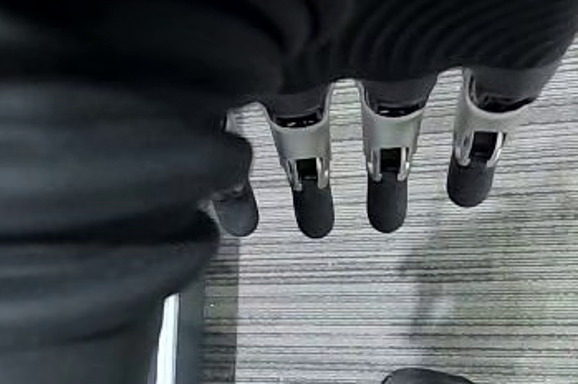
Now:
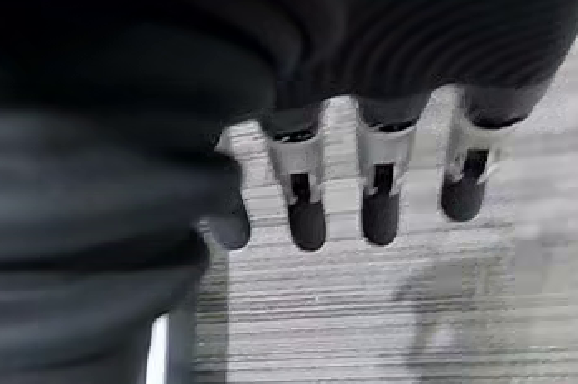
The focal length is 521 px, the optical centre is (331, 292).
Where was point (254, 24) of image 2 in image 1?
on the gripper
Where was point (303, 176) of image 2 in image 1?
moved
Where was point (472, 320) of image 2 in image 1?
[488, 291]
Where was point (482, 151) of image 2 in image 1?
moved
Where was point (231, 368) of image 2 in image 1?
[240, 331]
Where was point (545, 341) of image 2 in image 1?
[562, 316]
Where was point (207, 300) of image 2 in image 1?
[219, 262]
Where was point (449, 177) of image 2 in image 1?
moved
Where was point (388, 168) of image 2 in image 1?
moved
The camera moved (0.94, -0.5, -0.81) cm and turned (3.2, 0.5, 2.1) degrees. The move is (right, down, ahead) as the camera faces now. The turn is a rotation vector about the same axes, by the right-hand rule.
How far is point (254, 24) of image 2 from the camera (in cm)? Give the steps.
In image 1: it moves with the camera, so can't triangulate
Depth: about 5.7 cm
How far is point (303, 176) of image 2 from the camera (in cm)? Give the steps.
In image 1: it moved, so can't triangulate
Depth: about 17.0 cm
